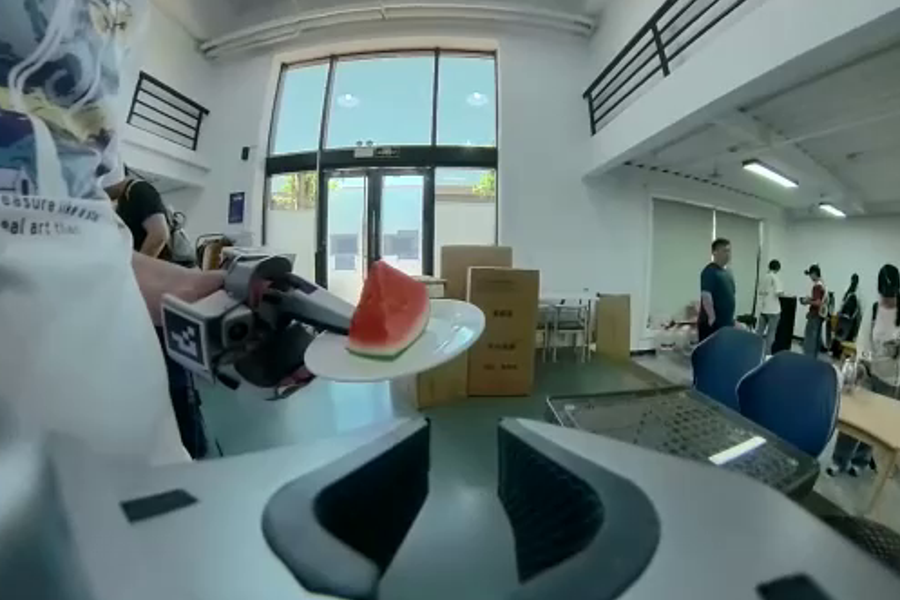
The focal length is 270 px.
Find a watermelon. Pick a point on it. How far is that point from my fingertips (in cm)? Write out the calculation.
Where the fingertips would meet: pixel (446, 416), depth: about 10.7 cm
Watermelon: pixel (390, 310), depth: about 20.5 cm
Ahead = object depth - fingertip depth = 20.5 - 10.7 = 9.8 cm
Right of the fingertips: about -4.9 cm
Down from the fingertips: about -3.5 cm
Straight-line distance = sqrt(ahead^2 + right^2 + down^2) = sqrt(9.8^2 + (-4.9)^2 + (-3.5)^2) = 11.5 cm
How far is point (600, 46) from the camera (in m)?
3.088
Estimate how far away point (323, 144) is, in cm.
363.1
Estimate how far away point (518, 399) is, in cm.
220.3
